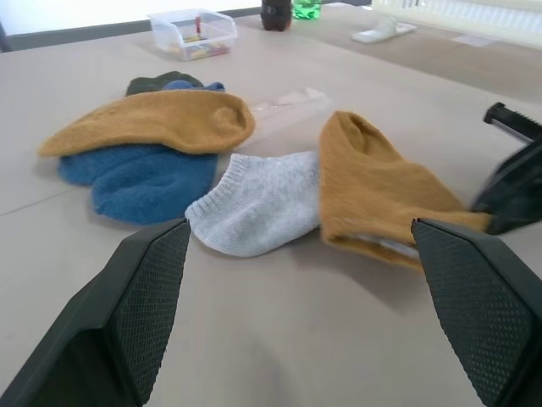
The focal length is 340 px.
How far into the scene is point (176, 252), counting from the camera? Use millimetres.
Approx. 90 millimetres
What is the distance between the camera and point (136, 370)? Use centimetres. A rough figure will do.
Approx. 7 centimetres
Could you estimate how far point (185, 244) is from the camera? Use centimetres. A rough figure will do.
Approx. 10 centimetres
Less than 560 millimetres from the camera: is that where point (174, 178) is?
Yes
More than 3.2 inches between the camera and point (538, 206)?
Yes
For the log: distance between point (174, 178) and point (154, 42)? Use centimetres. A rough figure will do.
Approx. 42 centimetres
